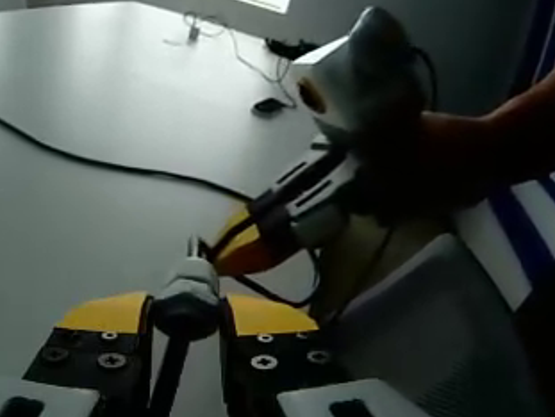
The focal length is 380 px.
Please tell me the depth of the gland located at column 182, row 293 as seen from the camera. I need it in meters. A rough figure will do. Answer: Roughly 0.11 meters.
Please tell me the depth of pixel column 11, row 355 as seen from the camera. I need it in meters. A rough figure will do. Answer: Roughly 0.23 meters.
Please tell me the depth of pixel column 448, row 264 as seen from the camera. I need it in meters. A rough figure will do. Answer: Roughly 0.31 meters.
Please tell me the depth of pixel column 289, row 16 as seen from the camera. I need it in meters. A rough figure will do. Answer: Roughly 2.16 meters.
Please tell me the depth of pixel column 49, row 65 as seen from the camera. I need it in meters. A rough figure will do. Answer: Roughly 0.70 meters.
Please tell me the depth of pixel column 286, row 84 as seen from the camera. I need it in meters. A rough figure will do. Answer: Roughly 1.18 meters.
